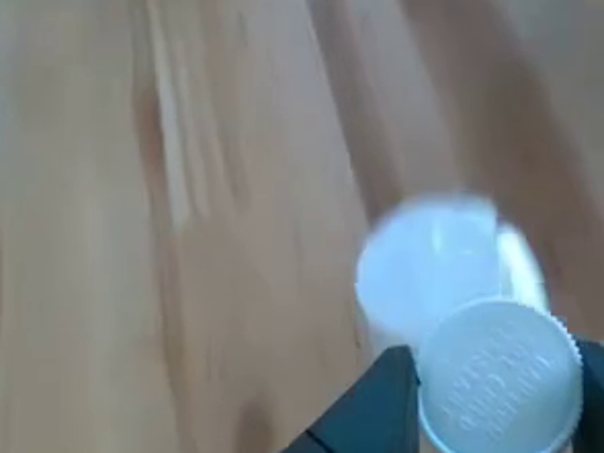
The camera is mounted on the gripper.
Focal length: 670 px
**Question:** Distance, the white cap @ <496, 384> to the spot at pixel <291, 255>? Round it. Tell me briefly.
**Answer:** Just about 0.20 meters.

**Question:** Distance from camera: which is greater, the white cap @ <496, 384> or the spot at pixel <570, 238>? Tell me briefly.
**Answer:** The spot at pixel <570, 238>, by depth.

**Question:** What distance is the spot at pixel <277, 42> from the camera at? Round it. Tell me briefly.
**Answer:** About 0.34 meters from the camera.

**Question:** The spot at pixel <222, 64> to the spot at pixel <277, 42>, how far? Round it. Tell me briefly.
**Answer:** 0.03 meters or so.

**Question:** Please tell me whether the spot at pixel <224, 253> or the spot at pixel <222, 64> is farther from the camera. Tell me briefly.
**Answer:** The spot at pixel <222, 64> is further.

